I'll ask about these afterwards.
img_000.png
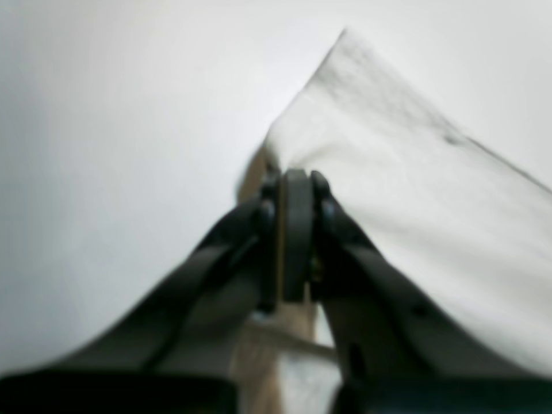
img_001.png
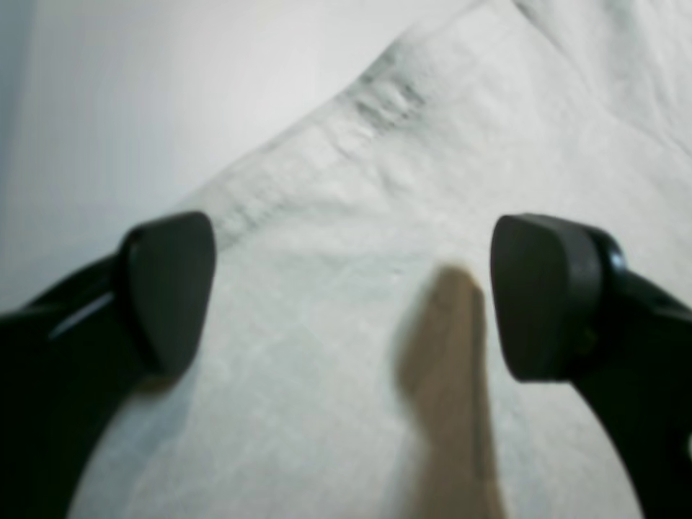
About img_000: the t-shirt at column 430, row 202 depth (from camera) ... 0.156 metres.
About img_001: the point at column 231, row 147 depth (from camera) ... 0.127 metres.
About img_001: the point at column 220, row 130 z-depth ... 0.128 metres.
